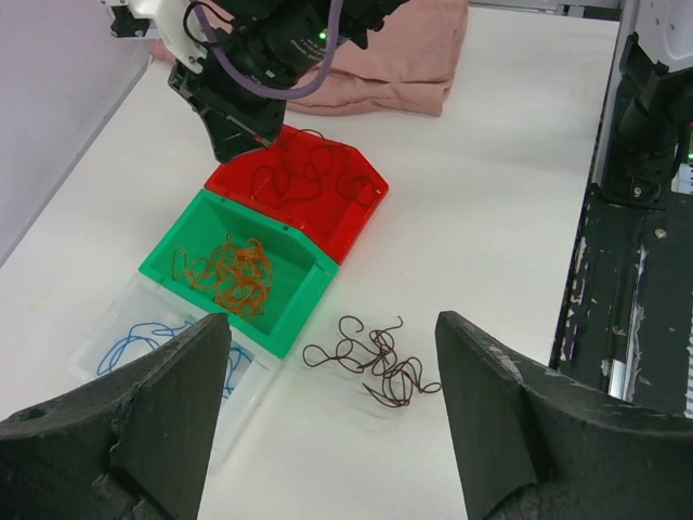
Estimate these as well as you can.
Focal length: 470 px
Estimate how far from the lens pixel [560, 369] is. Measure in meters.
0.469 meters

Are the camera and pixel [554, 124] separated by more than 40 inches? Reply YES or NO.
NO

